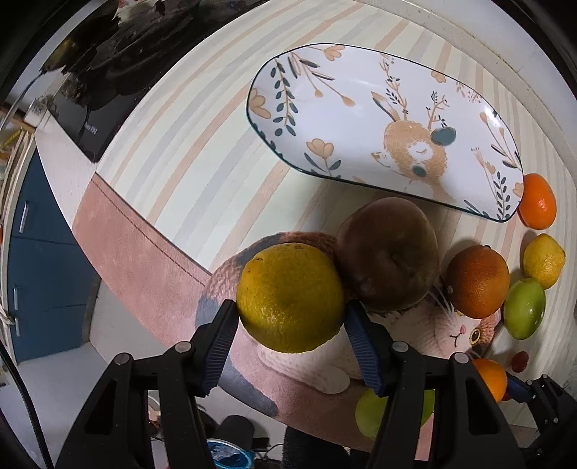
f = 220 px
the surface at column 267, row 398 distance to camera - 151 millimetres
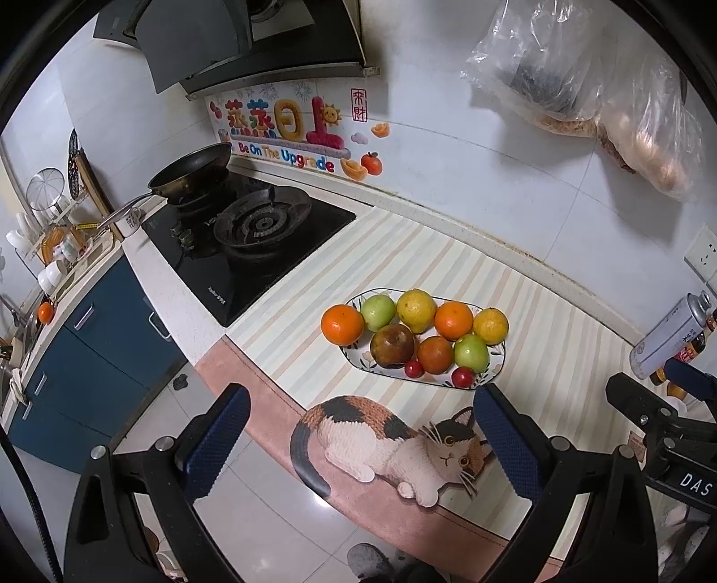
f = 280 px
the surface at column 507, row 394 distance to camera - 379 millimetres
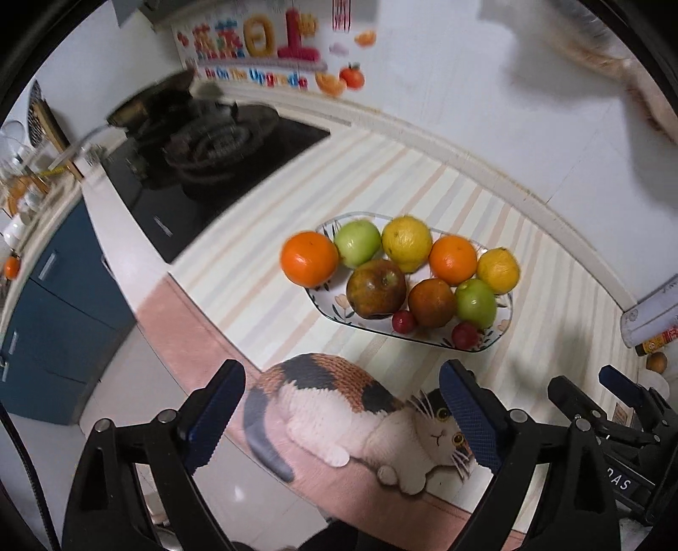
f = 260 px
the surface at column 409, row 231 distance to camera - 285 millimetres
